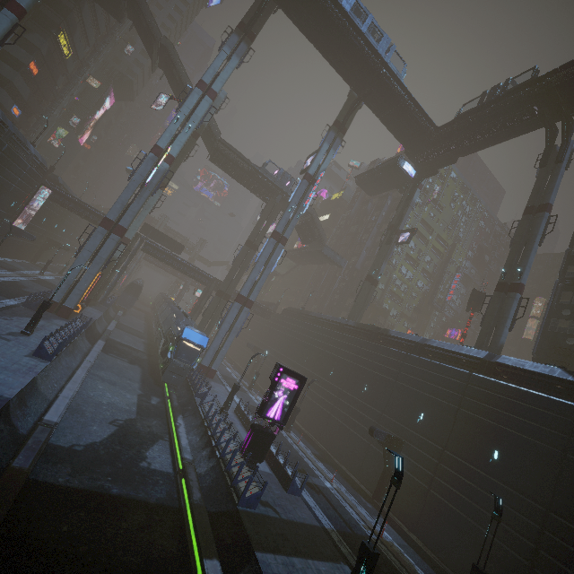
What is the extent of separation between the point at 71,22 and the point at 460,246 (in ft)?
266

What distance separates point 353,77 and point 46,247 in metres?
55.9

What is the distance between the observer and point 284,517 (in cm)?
1378

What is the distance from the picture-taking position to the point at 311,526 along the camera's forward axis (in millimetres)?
14211

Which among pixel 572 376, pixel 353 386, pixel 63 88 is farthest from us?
pixel 63 88

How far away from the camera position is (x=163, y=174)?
98.2 ft

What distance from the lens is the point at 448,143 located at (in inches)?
1508

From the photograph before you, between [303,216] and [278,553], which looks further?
[303,216]

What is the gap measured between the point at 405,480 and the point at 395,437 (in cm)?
295

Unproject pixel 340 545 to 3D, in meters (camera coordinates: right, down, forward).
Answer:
(2.58, 12.52, 13.89)

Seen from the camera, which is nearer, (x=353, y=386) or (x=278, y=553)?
(x=278, y=553)

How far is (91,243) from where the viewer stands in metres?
27.3

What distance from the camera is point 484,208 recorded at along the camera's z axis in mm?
72812

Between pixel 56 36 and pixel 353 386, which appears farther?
pixel 56 36

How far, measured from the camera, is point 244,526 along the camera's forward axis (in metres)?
11.8

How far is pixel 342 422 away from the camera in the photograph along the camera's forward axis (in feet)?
95.7

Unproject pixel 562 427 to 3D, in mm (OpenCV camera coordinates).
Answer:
(15810, 8047, 16453)

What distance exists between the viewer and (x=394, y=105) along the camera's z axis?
123 feet

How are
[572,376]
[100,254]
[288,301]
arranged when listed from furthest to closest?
[288,301] > [100,254] > [572,376]

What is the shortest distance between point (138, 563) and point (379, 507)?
18349mm

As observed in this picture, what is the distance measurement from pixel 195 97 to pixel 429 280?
57.3 m

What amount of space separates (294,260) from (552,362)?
164 feet

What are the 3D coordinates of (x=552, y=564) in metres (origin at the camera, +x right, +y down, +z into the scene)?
(13.24, 13.87, 14.34)
